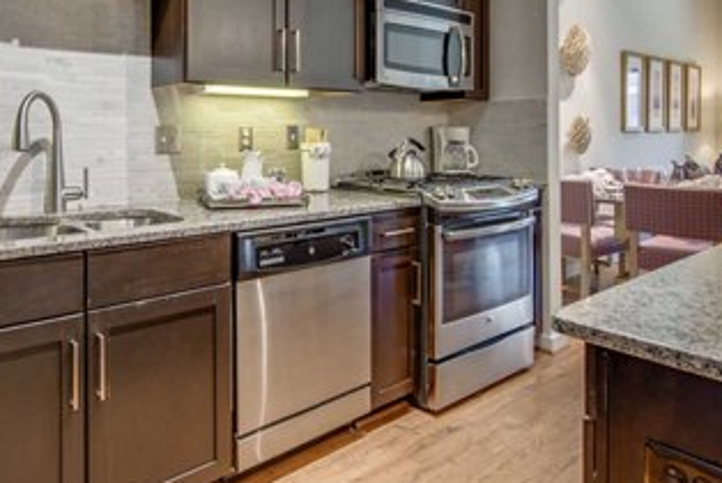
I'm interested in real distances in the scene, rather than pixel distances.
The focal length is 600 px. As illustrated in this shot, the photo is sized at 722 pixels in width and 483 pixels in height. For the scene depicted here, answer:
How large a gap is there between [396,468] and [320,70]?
1622 millimetres

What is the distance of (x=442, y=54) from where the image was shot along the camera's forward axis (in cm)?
307

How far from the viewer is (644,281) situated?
1.27 m

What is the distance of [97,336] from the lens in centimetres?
167

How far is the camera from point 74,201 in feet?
7.03

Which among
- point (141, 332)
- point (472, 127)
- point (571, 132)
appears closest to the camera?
point (141, 332)

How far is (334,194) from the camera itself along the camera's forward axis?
275 cm

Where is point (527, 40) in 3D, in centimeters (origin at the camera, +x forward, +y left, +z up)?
(332, -91, 113)

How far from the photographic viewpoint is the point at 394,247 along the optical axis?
2565mm

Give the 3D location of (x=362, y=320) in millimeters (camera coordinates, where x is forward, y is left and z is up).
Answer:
(2468, 7, -303)

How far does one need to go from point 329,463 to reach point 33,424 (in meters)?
1.13

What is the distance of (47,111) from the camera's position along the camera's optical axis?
2050 mm

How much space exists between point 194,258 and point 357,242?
2.38 feet

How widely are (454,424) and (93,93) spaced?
6.58 feet

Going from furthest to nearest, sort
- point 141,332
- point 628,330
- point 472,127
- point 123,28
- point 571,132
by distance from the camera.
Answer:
1. point 571,132
2. point 472,127
3. point 123,28
4. point 141,332
5. point 628,330

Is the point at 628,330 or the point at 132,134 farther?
the point at 132,134

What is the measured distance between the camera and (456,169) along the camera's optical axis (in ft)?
11.5

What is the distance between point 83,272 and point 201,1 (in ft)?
3.67

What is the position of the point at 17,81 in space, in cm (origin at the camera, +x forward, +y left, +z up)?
(197, 122, 56)

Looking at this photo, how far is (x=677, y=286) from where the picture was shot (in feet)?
4.00

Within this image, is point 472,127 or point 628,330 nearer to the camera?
point 628,330

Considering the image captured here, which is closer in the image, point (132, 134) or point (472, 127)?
point (132, 134)

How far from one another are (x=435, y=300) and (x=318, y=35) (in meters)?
1.26
